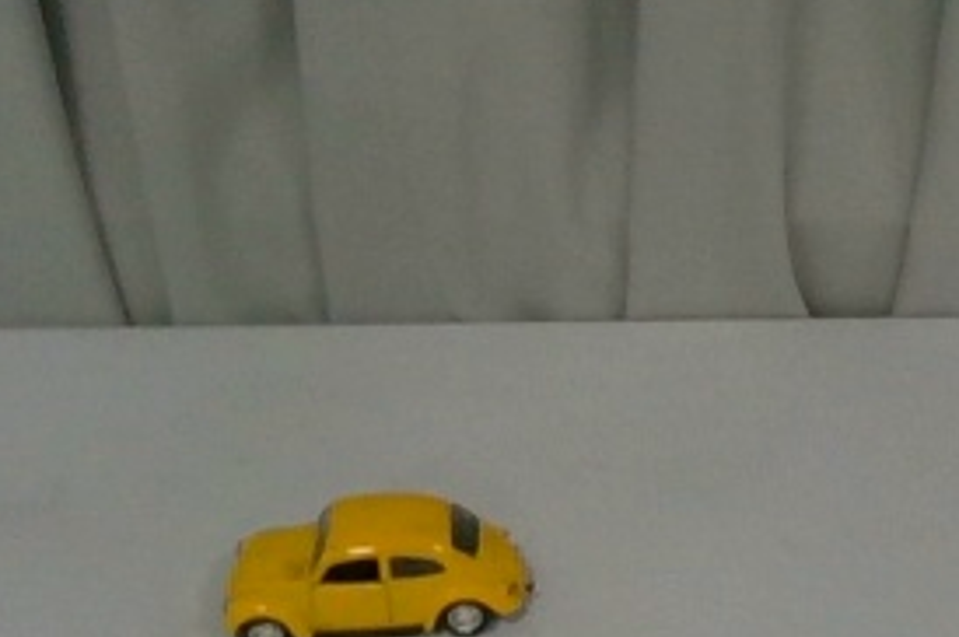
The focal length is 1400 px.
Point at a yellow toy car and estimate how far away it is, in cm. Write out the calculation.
Position in the image: (386, 561)
Opposite edges: (228, 581), (518, 556)
Size in the image = √((518 − 228)² + (581 − 556)²) = 291 px
Actual size ≈ 9.6 cm
Depth = focal length × actual size / size in the image = 1400 × 9.6 / 291 = 46.2 cm
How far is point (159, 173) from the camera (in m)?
0.576
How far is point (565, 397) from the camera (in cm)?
64.0
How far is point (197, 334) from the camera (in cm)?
66.6
